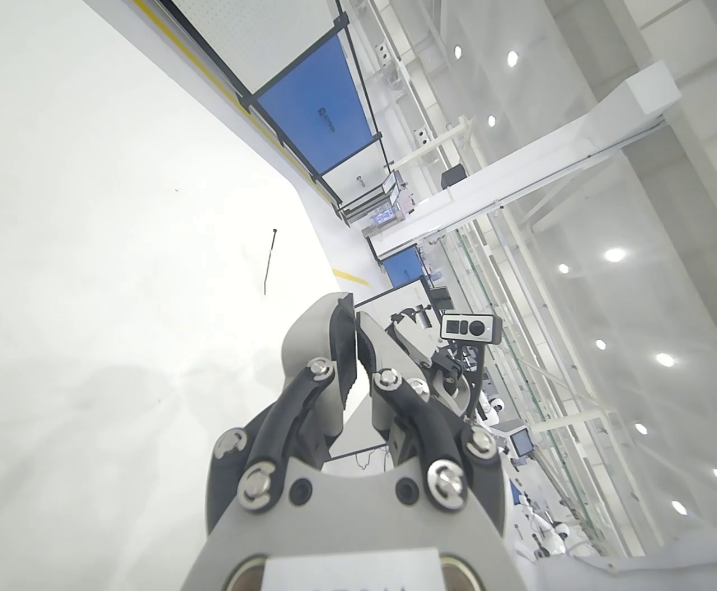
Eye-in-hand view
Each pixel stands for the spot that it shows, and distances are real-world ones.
Q1. How much is the distance from the spot at pixel (617, 61) to the spot at pixel (212, 355)? A rough figure will do.
A1. 384 cm

Q2. What distance is the spot at pixel (290, 27) from the camera at? A rough figure will do.
A2. 139 cm

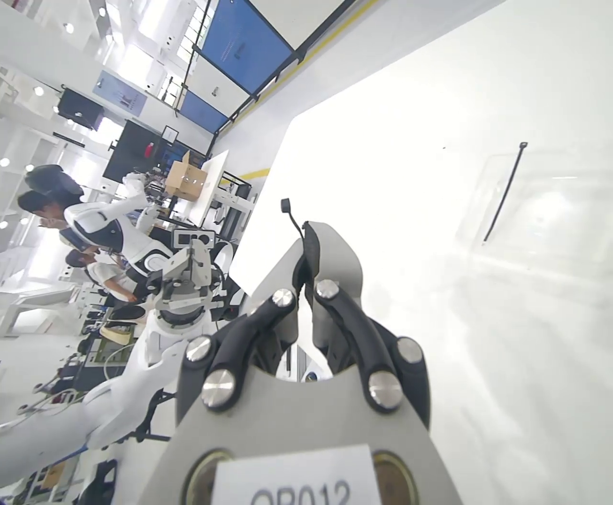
Q3. How much is the distance from the spot at pixel (417, 332) to the spot at pixel (256, 36)? A rough figure will do.
A3. 330 cm

Q4. What distance is the spot at pixel (528, 20) from the camera at? A rough figure will do.
A4. 27 cm

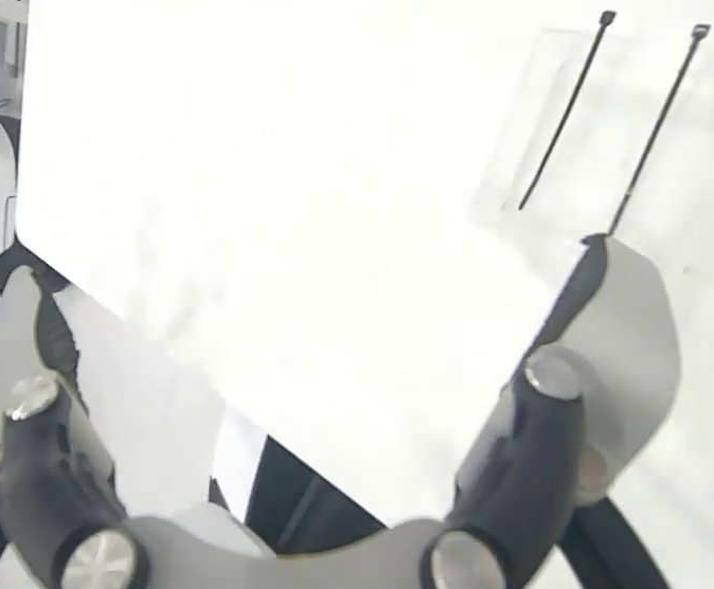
Q5. How much is the distance from the spot at pixel (625, 2) to the spot at pixel (517, 160)? A rough figure will do.
A5. 8 cm

Q6. What distance is the spot at pixel (180, 95) from the camera at? A rough figure will do.
A6. 39 cm

